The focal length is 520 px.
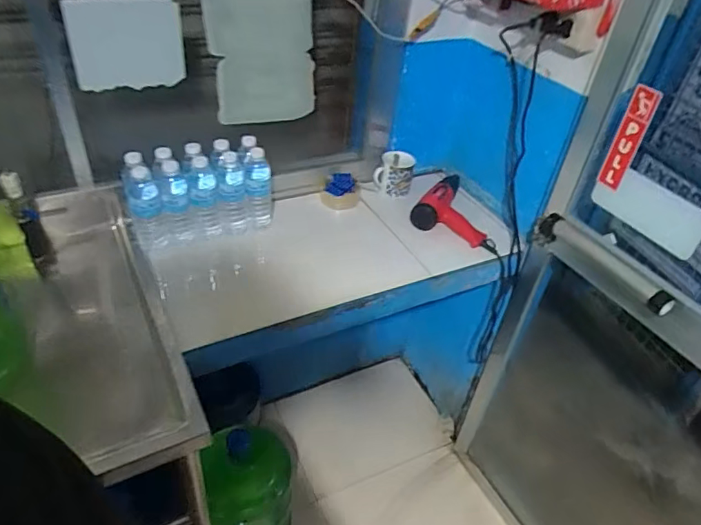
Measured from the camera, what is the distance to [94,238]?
1.131 metres

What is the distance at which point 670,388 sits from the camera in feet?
6.311

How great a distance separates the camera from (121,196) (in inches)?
43.68

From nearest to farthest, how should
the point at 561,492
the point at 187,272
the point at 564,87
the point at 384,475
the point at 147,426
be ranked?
the point at 147,426
the point at 564,87
the point at 187,272
the point at 384,475
the point at 561,492

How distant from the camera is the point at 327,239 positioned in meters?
1.365

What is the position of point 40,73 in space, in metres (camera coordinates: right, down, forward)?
(-0.589, -0.360, 0.988)

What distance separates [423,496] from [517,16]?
1365 millimetres

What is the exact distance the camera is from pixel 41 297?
3.563ft

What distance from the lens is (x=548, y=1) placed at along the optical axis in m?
0.944

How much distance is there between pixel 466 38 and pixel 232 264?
2.625 feet

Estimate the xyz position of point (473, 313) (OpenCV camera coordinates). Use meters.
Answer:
(0.357, 0.149, 1.505)

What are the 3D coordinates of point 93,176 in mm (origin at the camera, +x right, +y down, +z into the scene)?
(-544, -182, 1101)

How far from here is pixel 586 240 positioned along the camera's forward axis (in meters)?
1.078

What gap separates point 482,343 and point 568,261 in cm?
45.8

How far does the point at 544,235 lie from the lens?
114.9cm

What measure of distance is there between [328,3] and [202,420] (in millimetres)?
1034

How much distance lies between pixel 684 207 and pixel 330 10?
0.931 m

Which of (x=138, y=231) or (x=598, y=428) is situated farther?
(x=598, y=428)

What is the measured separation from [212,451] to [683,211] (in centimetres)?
111.7

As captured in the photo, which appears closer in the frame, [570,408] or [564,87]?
[564,87]

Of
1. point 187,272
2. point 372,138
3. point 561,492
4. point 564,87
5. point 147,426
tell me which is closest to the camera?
point 147,426

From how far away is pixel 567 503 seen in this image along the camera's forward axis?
1.827 metres

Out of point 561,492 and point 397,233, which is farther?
point 561,492
